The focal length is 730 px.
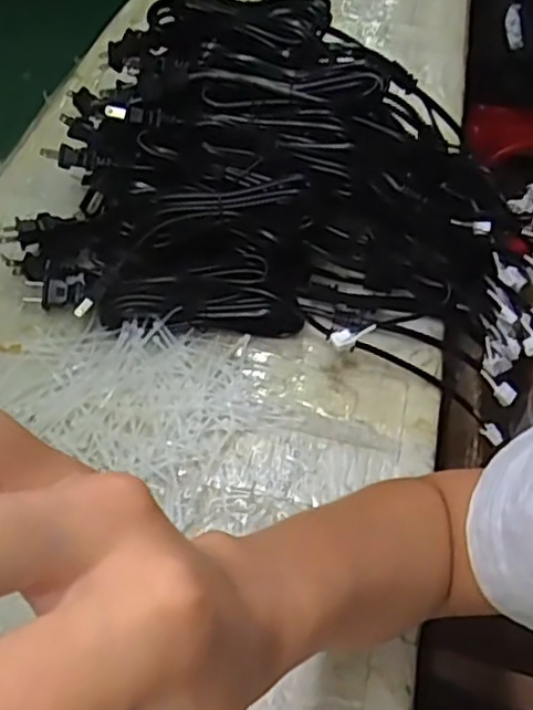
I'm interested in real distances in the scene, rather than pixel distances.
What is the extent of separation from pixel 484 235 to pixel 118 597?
0.544 m

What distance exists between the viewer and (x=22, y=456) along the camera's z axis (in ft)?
0.501

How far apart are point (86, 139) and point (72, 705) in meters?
0.524

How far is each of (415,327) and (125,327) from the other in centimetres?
22.6

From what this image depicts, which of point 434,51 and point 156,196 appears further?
point 434,51

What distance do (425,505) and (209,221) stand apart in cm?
27.1

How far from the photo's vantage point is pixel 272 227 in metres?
0.542

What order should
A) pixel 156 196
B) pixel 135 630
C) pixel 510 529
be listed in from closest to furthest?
pixel 135 630 → pixel 510 529 → pixel 156 196

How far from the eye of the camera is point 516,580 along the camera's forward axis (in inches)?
13.32

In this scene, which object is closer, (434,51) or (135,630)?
(135,630)

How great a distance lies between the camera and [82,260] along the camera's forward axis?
0.589 meters

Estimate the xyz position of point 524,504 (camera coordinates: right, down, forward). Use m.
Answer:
(0.118, 0.069, 0.339)

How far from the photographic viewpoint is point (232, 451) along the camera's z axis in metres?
0.494

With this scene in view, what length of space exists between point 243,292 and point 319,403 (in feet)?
0.332

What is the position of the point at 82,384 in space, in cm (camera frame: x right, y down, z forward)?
(-12.8, 2.0, 50.5)

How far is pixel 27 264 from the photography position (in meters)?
0.563

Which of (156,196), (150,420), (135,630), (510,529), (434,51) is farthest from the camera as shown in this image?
(434,51)

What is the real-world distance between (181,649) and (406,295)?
487 millimetres

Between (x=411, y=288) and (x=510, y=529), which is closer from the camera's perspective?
(x=510, y=529)

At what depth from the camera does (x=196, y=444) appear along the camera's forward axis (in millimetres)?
491

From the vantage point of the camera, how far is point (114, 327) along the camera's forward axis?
0.543 meters

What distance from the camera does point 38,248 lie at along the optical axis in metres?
0.572

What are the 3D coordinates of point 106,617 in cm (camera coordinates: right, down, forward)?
(-2.9, 4.8, 13.3)
